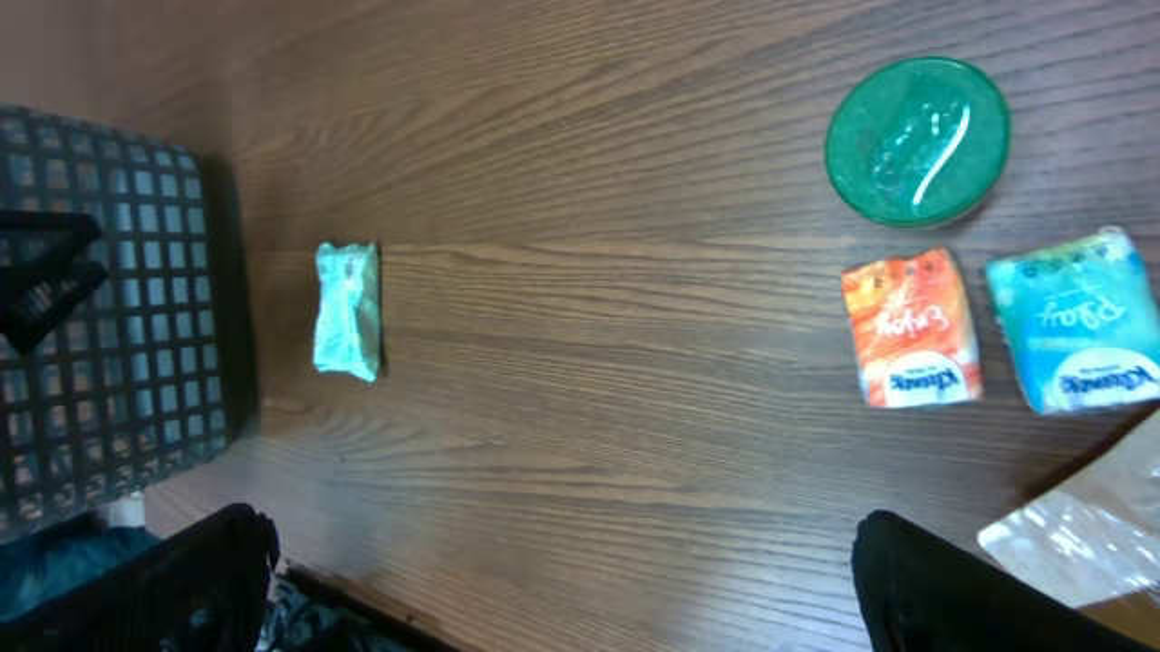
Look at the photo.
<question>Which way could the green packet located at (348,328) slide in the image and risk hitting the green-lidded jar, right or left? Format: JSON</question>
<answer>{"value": "right"}</answer>
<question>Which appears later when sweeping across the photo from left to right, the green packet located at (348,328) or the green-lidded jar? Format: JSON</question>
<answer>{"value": "the green-lidded jar"}</answer>
